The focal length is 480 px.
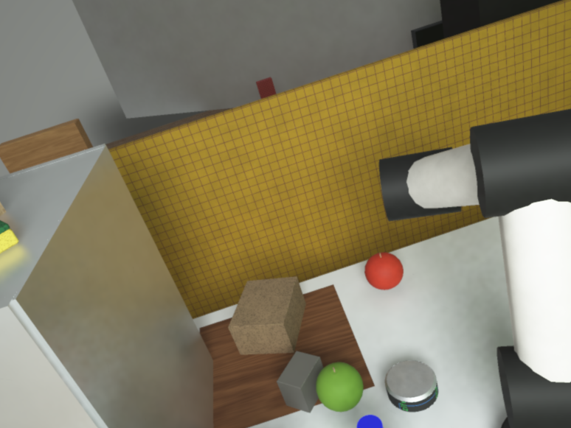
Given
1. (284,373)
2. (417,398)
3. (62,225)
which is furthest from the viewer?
(284,373)

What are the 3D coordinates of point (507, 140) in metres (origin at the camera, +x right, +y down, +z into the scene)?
(0.234, -0.078, 0.504)

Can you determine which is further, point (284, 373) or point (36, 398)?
point (284, 373)

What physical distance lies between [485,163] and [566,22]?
42.51 inches

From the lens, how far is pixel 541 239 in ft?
1.70

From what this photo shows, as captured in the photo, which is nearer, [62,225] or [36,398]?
[36,398]

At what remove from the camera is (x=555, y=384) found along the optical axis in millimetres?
549

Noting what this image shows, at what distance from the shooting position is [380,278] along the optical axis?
1.02 meters

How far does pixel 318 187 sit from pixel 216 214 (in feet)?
1.00

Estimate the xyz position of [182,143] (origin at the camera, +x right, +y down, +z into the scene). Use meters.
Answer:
(-0.272, -0.187, 1.274)

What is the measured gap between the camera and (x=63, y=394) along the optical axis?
1.530 feet

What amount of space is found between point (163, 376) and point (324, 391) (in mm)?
265

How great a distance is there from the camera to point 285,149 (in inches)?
52.39

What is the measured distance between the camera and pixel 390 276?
101.2 cm

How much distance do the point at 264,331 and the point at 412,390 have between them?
309 mm

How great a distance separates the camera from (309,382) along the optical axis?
0.83 metres

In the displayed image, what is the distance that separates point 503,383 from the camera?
618 mm

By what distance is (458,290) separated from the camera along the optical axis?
994 millimetres

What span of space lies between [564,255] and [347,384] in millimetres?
411

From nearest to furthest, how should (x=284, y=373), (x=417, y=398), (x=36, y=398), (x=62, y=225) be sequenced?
1. (x=36, y=398)
2. (x=62, y=225)
3. (x=417, y=398)
4. (x=284, y=373)

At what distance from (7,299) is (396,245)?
1270 millimetres

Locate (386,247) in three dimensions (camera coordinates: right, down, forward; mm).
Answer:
(325, 106, 1539)
